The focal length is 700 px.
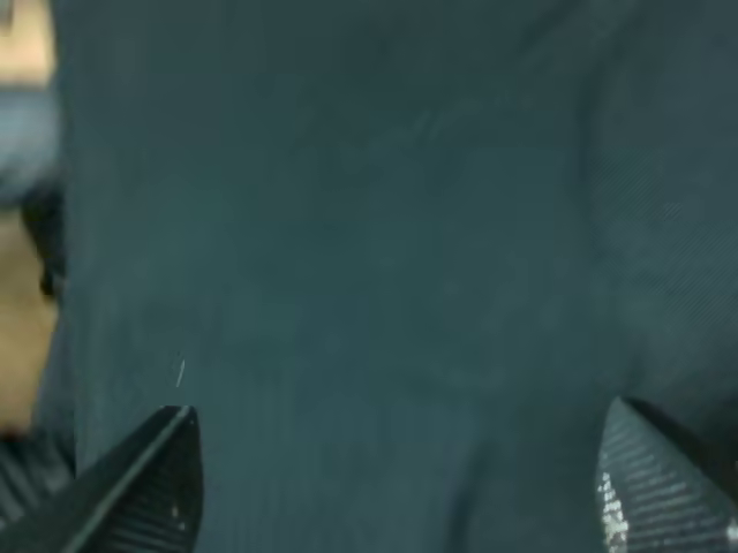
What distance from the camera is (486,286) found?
1.235 ft

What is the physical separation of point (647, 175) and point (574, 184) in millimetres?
35

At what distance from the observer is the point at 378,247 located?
38.7 centimetres

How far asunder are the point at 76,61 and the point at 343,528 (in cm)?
31.4

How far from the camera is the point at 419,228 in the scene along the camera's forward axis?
382 millimetres

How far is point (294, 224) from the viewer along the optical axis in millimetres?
397

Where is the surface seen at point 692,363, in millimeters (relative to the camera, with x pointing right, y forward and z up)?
(164, 357, -46)

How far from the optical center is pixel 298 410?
40.4cm

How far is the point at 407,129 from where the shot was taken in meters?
0.379

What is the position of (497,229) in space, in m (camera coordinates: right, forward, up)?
(0.069, 0.373, 0.022)

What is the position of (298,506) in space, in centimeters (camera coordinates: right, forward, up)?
(-4.0, 40.7, -13.6)

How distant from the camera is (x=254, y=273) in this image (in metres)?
0.404

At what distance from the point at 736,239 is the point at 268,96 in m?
0.255

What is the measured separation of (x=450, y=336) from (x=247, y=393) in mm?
124

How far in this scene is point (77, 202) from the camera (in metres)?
0.425

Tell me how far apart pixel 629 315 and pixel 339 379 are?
0.521 ft

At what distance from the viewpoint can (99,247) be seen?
0.424 metres
